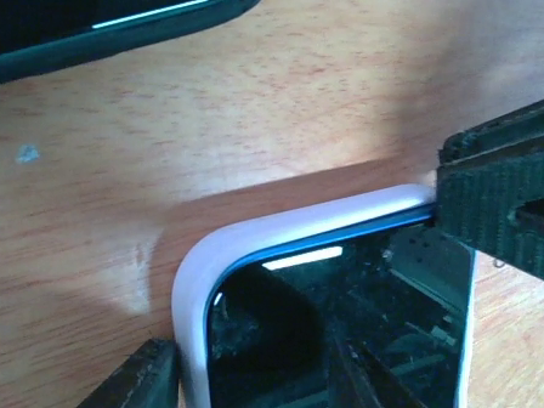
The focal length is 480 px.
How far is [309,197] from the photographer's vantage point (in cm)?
10.5

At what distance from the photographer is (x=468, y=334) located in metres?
0.126

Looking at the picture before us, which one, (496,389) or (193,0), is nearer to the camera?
(193,0)

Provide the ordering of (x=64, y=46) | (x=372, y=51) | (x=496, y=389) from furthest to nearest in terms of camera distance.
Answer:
(x=496, y=389) → (x=372, y=51) → (x=64, y=46)

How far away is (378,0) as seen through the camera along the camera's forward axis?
101 millimetres

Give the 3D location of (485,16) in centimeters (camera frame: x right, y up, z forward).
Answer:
(5.3, 4.7, 11.9)

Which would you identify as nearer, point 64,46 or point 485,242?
point 64,46

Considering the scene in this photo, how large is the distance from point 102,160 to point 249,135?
0.029m

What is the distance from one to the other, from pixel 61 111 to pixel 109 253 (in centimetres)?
2.6

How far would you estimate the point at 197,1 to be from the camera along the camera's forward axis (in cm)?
6.9

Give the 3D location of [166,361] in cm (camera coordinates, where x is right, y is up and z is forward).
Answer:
(-1.9, -2.8, 8.6)

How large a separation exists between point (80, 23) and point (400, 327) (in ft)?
0.301

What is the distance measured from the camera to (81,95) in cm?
7.5

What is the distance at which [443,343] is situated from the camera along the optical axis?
0.122 m

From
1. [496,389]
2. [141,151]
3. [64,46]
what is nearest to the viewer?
[64,46]

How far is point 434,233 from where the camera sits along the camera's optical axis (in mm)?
109

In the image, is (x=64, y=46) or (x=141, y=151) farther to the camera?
(x=141, y=151)

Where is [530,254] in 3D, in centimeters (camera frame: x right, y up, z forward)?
(5.1, -1.0, 9.7)

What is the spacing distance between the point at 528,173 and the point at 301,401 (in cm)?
6.4

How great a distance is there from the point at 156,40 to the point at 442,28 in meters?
0.074

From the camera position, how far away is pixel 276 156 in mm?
98

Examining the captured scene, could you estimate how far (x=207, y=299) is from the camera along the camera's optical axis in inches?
3.38

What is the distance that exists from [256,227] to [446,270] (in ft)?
0.164
